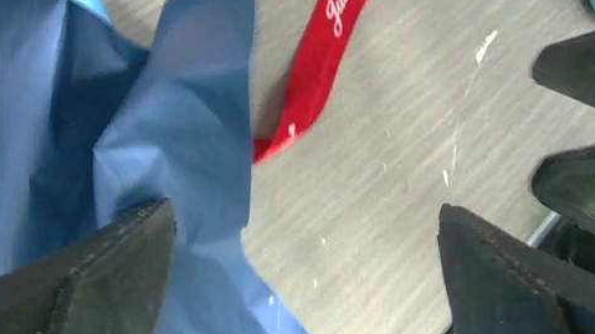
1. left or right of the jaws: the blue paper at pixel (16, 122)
Left, judging by the image.
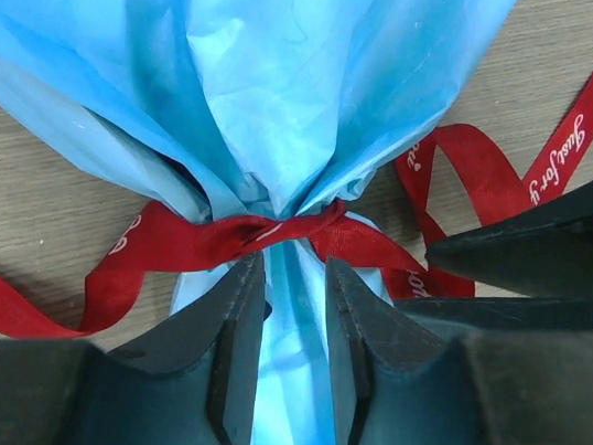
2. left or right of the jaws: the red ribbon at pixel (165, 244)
Left, judging by the image.
